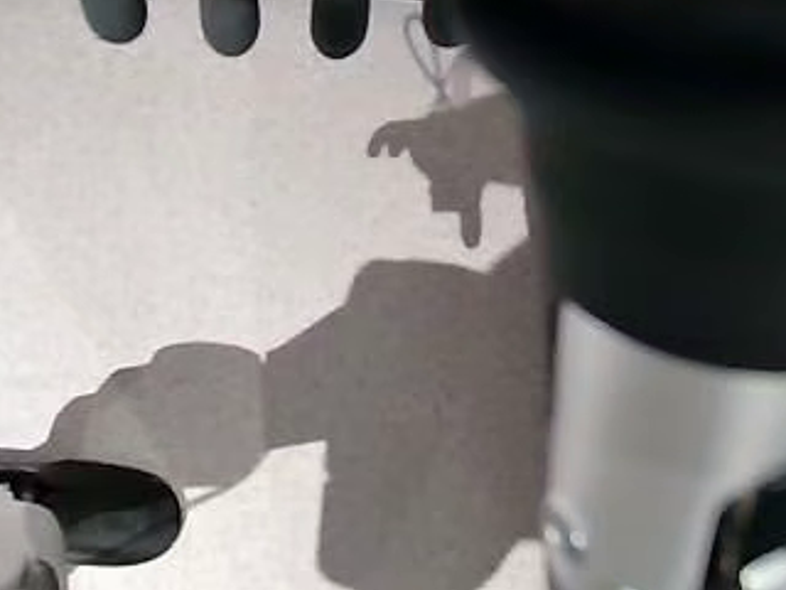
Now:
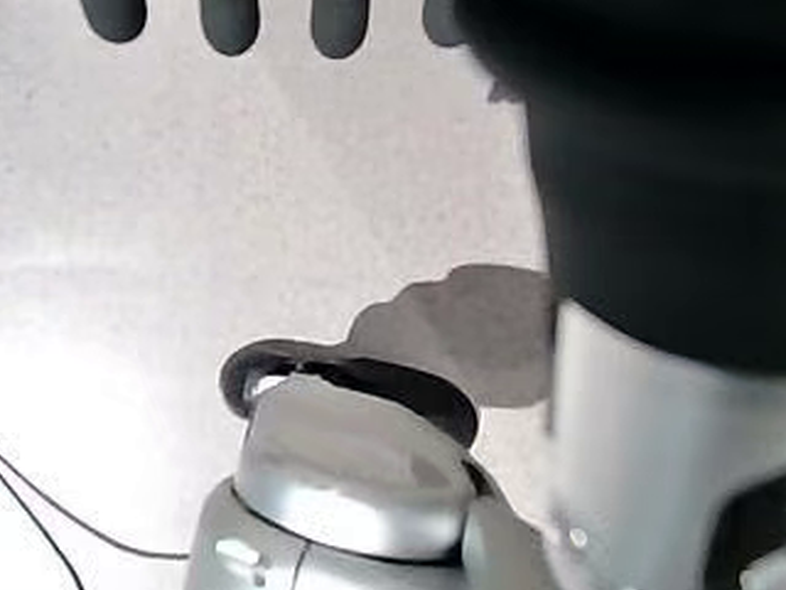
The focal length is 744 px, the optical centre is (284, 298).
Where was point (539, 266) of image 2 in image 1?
[245, 356]
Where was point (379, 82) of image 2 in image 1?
[89, 180]
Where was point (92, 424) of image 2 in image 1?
out of view
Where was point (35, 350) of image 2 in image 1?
out of view
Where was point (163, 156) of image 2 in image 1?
out of view
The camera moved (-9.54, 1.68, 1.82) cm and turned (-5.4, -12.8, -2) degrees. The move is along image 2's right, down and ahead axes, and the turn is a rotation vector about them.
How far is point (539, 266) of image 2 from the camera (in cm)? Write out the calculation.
Match in image 1: (245, 356)
Lens distortion: small
Without the rotation = (245, 356) rotated by (5.4, 12.8, 2) degrees = (412, 287)
Disparity in x = 412 - 539 = -127 px
Pixels from centre = 412 - 284 = 128 px
Depth = (focal length * move right - pixels from centre * move ahead) / disparity = (744 * (-9.54) - 128 * 1.82) / (-127) = (-7097.76 - 232.96) / (-127) = -7330.72 / (-127) = 57.7 cm
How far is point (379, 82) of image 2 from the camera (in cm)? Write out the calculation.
Match in image 1: (89, 180)
Lens distortion: small
Without the rotation = (89, 180) rotated by (5.4, 12.8, 2) degrees = (263, 108)
Disparity in x = 263 - 379 = -116 px
Pixels from centre = 263 - 284 = -21 px
Depth = (focal length * move right - pixels from centre * move ahead) / disparity = (744 * (-9.54) - (-21) * 1.82) / (-116) = (-7097.76 - (-38.22)) / (-116) = -7059.54 / (-116) = 60.9 cm
